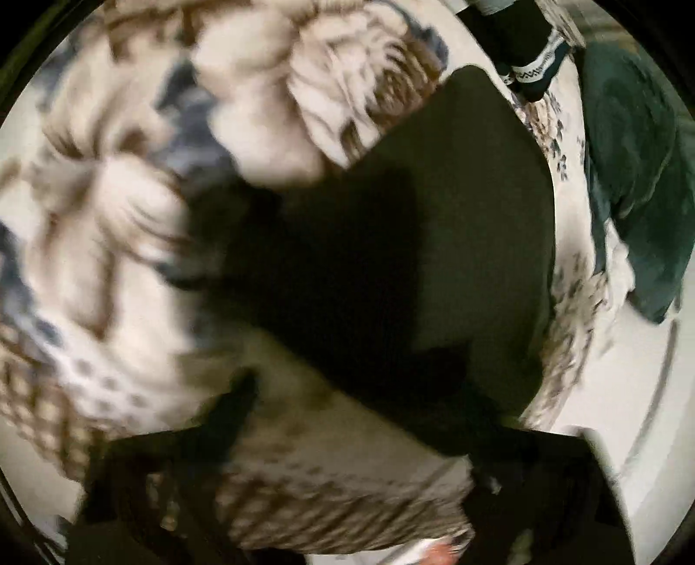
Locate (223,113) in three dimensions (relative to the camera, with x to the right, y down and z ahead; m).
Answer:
(-0.059, -0.085, 0.093)

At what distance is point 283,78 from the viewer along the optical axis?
0.100m

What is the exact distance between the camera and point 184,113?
85 mm

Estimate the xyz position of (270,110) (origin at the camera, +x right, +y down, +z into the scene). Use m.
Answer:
(-0.038, -0.089, 0.102)

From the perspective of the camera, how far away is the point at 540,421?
417 millimetres

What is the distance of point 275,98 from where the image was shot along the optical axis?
0.101 m

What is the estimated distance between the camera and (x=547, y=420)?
454 mm

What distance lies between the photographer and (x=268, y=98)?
100 mm

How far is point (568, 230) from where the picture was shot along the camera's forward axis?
289 mm

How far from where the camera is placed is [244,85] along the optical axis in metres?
0.092

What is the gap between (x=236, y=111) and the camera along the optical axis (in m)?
0.096
